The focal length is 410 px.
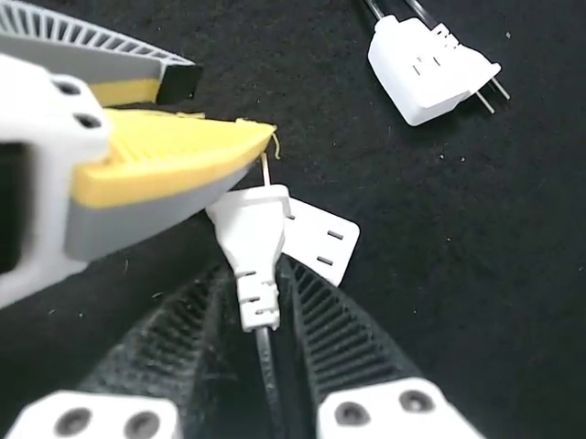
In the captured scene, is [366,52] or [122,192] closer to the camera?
[122,192]

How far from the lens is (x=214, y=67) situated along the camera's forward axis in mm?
212

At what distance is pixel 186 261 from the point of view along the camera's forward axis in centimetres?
18.5

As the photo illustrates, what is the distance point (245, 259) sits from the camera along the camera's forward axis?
11.6 cm

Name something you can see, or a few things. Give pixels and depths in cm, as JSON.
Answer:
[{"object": "flat white two-slot socket", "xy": [319, 240], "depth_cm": 16.5}, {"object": "white two-prong plug", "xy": [249, 234], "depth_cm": 11.9}]

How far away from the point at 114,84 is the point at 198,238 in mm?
90

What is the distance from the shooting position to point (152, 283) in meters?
0.182

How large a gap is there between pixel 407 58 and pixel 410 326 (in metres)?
0.121

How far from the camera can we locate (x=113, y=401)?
7.3 cm

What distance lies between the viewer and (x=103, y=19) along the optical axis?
218 millimetres

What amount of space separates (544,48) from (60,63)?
232 millimetres

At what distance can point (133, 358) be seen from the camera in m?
0.085

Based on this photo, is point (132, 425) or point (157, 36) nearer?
point (132, 425)

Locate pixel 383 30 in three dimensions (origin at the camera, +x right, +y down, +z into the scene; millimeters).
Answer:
(47, -89, 204)

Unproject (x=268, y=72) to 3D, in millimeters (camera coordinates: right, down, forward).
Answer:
(-10, -72, 212)

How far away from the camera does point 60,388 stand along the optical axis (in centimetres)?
16.9

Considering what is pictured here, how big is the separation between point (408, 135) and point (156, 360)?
16.1cm

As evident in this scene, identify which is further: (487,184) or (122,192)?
(487,184)
